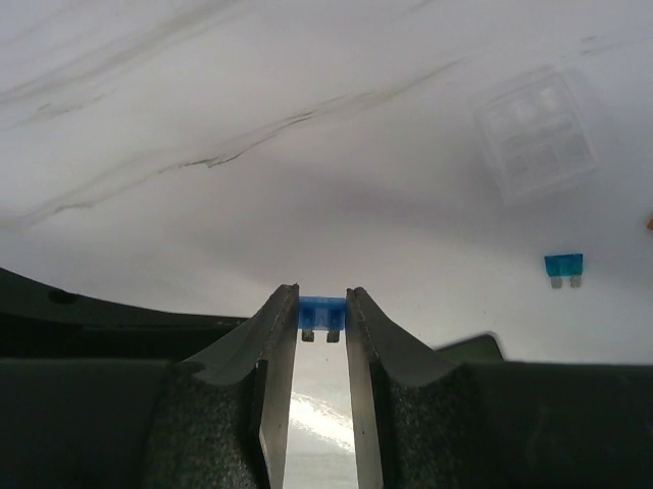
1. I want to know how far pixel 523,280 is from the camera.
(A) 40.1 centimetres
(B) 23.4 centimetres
(B) 23.4 centimetres
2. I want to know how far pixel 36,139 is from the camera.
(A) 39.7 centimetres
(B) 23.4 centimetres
(A) 39.7 centimetres
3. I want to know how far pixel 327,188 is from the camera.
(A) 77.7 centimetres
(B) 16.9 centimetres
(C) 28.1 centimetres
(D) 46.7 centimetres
(C) 28.1 centimetres
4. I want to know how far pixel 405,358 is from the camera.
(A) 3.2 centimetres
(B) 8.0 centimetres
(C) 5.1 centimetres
(B) 8.0 centimetres
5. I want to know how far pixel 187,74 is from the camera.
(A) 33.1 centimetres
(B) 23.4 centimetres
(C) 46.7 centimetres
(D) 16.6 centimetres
(A) 33.1 centimetres
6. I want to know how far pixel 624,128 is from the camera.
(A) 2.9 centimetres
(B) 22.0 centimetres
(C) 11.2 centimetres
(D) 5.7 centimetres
(B) 22.0 centimetres
